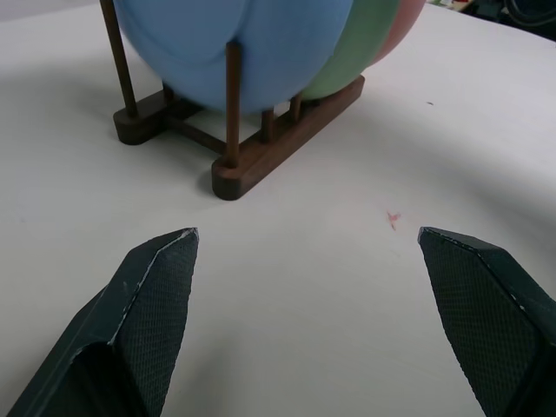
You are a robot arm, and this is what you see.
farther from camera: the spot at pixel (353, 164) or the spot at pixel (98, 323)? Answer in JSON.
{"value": "spot at pixel (353, 164)"}
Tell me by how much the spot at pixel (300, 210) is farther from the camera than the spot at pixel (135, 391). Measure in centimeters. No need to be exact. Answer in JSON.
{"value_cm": 17}
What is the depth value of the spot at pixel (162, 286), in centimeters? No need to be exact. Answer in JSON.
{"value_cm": 8}
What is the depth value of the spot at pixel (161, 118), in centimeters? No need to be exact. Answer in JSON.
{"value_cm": 27}
